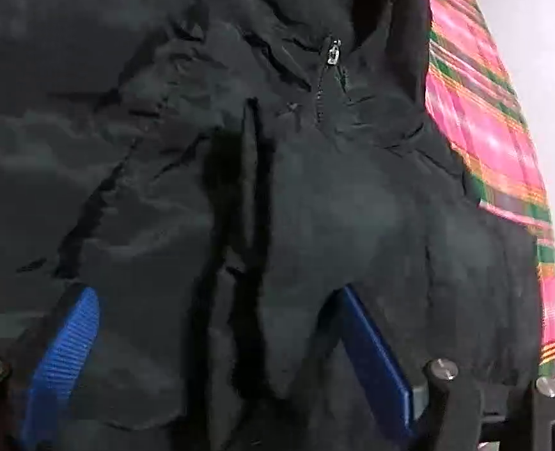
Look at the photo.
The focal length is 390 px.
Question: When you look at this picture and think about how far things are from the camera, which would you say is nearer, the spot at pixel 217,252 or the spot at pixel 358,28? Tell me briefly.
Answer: The spot at pixel 217,252 is closer.

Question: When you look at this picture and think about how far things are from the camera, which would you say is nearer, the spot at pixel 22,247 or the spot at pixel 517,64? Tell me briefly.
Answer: The spot at pixel 22,247 is closer.

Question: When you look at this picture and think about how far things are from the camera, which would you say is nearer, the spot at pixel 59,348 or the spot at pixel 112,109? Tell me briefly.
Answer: The spot at pixel 59,348 is closer.

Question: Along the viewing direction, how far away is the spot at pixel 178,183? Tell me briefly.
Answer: Approximately 13.4 centimeters.

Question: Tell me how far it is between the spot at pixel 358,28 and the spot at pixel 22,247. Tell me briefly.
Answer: About 28.5 centimeters, straight-line.

